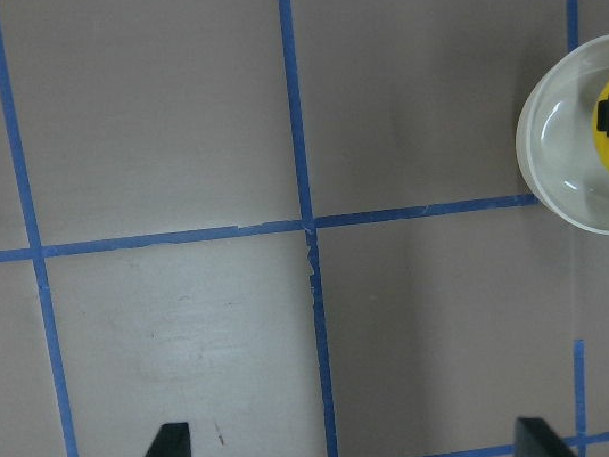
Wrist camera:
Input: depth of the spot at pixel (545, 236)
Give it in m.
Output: 0.477 metres or so.
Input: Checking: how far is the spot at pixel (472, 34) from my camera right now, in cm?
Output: I'd say 45.2 centimetres.
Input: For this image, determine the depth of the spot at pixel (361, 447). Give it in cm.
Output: Approximately 49.6 centimetres.
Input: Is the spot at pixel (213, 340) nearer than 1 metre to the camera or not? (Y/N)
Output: Y.
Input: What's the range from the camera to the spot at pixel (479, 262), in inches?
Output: Roughly 18.8 inches.
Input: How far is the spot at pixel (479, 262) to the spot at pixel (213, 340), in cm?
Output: It's about 25.2 centimetres.
